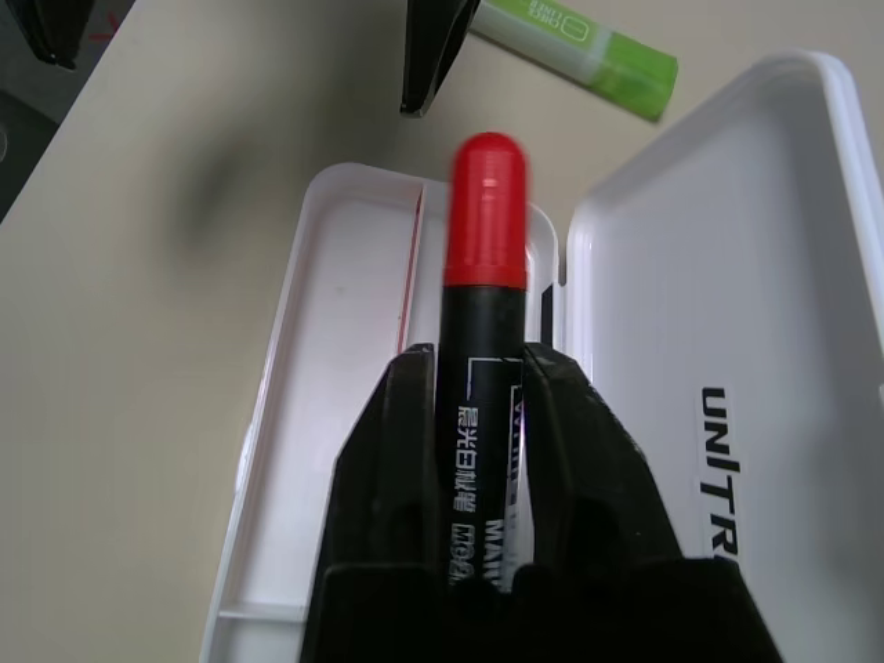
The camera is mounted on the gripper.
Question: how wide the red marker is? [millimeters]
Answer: 17

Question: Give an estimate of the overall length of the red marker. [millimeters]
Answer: 91

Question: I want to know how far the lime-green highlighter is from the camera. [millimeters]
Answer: 225

